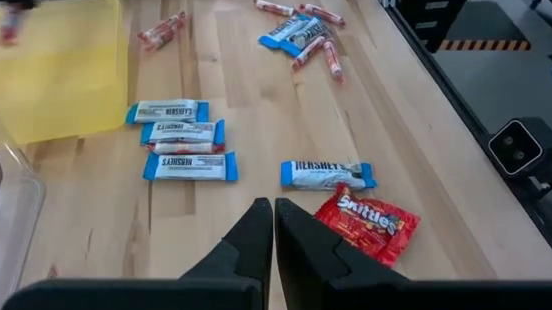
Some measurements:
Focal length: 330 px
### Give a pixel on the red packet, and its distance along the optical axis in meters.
(366, 216), 0.293 meters

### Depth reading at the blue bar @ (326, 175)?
0.320 meters.

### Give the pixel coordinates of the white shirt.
White shirt not visible.

